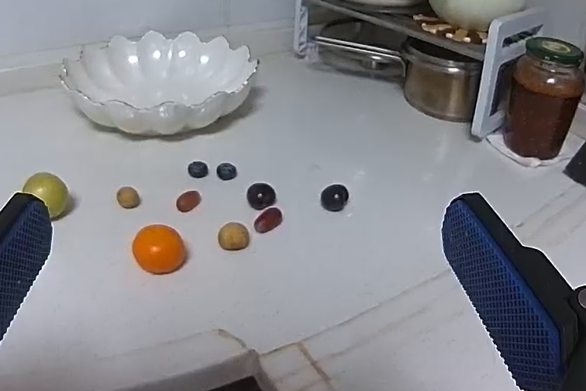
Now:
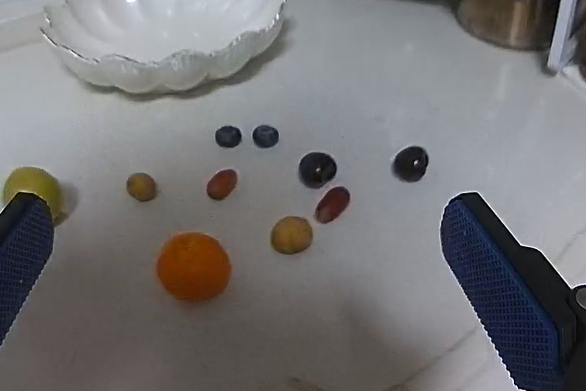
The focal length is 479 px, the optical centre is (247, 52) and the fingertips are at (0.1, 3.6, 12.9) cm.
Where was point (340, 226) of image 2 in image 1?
[272, 235]
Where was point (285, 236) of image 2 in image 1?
[227, 236]
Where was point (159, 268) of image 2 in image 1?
[133, 247]
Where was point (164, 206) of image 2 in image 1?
[143, 212]
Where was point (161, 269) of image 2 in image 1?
[134, 248]
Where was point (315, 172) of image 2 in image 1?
[258, 197]
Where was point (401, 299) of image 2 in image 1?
[308, 288]
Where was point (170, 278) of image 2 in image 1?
[139, 255]
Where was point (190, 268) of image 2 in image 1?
[154, 249]
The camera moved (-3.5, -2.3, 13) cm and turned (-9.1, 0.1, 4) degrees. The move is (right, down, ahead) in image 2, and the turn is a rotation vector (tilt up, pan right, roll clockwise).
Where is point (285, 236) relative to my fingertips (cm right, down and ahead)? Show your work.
In image 1: (227, 236)
Lens distortion: small
Without the rotation = (227, 236) rotated by (9.1, -0.1, -4) degrees = (237, 154)
Disparity in y = 154 - 236 = -82 px
Pixels from centre = 154 - 52 = 102 px
Depth = (focal length * move down - pixels from centre * move ahead) / disparity = (479 * (-2.3) - 102 * 13) / (-82) = (-1101.7 - 1326) / (-82) = -2427.7 / (-82) = 29.6 cm
Right of the camera: about 2.5 cm
Down from the camera: about 12.0 cm
From the fingertips = (right, down, depth) - fingertips = (2.5, 12.0, 29.6) - (0.1, 3.6, 12.9) = (2.4, 8.4, 16.7) cm
Would closing now pinch that exact spot? no
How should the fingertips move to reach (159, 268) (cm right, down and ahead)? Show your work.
In image 1: (133, 247)
Lens distortion: large, but it mostly cancels out here
Without the rotation = (133, 247) rotated by (9.1, -0.1, -4) degrees = (149, 170)
Disparity in y = 170 - 268 = -98 px
Pixels from centre = 170 - 52 = 118 px
Depth = (focal length * move down - pixels from centre * move ahead) / disparity = (479 * (-2.3) - 118 * 13) / (-98) = (-1101.7 - 1534) / (-98) = -2635.7 / (-98) = 26.9 cm
Right of the camera: about -5.4 cm
Down from the camera: about 13.1 cm
From the fingertips = (right, down, depth) - fingertips = (-5.4, 13.1, 26.9) - (0.1, 3.6, 12.9) = (-5.5, 9.5, 14.0) cm
Would closing now pinch that exact spot? no
